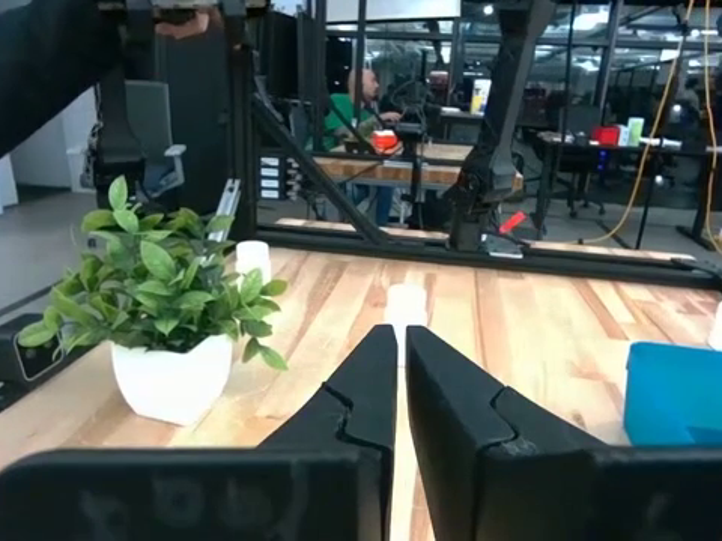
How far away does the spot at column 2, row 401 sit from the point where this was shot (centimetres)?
38

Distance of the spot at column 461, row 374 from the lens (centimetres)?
8

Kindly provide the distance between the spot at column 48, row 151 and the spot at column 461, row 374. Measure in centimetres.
481

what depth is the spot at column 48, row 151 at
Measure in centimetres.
401

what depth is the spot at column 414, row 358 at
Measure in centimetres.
9

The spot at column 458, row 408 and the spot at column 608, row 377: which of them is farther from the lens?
spot at column 608, row 377

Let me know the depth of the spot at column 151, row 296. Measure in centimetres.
30

